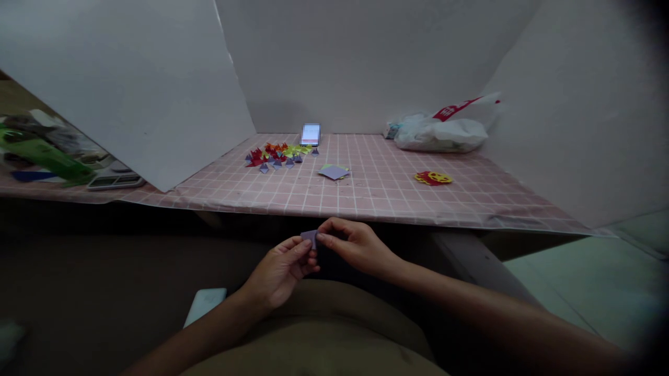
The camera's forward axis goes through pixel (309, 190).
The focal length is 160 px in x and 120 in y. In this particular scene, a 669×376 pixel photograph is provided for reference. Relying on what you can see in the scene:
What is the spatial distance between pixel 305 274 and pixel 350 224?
13.3 cm

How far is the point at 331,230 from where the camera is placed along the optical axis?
0.244m

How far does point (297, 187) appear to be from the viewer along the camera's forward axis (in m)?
0.440

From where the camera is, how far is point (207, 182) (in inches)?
18.73

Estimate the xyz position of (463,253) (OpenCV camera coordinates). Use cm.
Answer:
(29.4, 15.8, 31.0)

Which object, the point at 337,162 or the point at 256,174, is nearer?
the point at 256,174

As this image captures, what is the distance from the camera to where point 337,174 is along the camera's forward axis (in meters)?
0.475

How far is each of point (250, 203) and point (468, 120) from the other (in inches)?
29.69

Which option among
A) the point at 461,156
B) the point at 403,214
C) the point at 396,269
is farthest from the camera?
the point at 461,156

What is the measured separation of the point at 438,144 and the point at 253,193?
2.175ft

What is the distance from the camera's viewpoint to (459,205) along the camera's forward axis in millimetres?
365

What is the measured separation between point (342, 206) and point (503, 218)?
32.7cm

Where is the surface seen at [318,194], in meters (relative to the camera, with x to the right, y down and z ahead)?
(0.024, 0.011, 0.411)

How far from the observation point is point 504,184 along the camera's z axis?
1.426 feet

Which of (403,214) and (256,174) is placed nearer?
(403,214)

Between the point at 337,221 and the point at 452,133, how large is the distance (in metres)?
0.559

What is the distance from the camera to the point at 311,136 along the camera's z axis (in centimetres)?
68.3

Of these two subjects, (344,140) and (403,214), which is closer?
(403,214)

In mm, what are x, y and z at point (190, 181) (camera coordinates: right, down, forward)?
(-356, -39, 485)

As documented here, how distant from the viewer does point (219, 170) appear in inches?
21.06

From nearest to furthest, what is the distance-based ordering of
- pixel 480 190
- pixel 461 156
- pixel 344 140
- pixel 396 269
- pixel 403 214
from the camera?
pixel 396 269 → pixel 403 214 → pixel 480 190 → pixel 461 156 → pixel 344 140

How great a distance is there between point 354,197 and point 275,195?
7.84 inches

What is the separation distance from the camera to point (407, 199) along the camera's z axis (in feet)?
1.276
